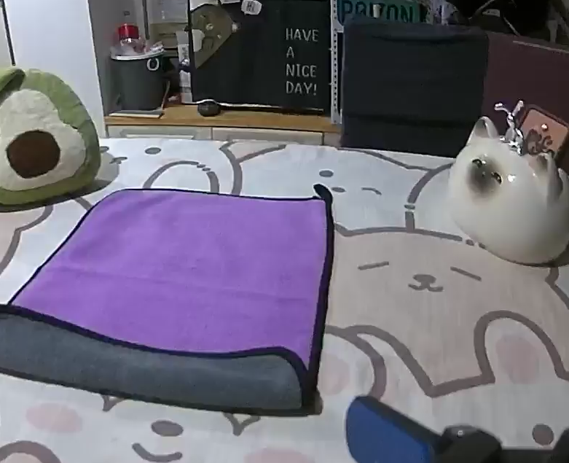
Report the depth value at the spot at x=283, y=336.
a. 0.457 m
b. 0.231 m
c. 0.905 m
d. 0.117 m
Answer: a. 0.457 m
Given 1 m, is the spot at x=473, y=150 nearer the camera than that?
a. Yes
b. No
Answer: a. Yes
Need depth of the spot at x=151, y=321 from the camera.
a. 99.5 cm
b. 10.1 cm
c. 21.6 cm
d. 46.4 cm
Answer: d. 46.4 cm
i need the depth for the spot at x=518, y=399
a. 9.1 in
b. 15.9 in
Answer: b. 15.9 in
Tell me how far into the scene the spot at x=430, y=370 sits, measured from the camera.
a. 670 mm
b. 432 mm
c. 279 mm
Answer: b. 432 mm
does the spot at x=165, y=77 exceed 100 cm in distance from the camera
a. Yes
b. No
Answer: a. Yes
